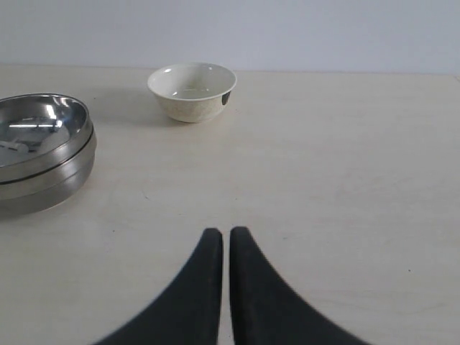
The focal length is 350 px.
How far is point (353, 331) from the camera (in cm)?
26.2
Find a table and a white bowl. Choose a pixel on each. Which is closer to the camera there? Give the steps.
Table: at (345, 159), depth ~ 43.6 cm
White bowl: at (192, 90), depth ~ 56.0 cm
Compare the depths: 43.6 < 56.0
Closer to the camera: table
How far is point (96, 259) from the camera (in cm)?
31.1
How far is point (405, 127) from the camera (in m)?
0.500
